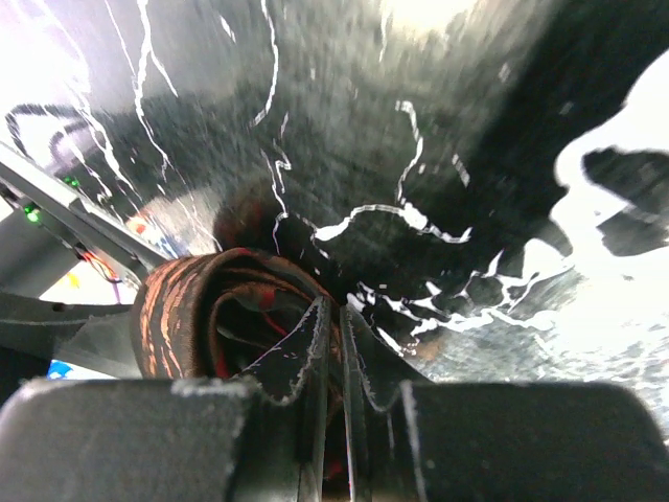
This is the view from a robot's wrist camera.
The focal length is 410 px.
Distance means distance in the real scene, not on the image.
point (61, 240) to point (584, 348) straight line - 36 centimetres
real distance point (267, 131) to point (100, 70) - 7 centimetres
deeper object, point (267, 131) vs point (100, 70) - point (100, 70)
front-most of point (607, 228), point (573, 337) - point (607, 228)
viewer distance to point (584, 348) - 9 centimetres
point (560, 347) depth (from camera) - 10 centimetres
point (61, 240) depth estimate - 32 centimetres
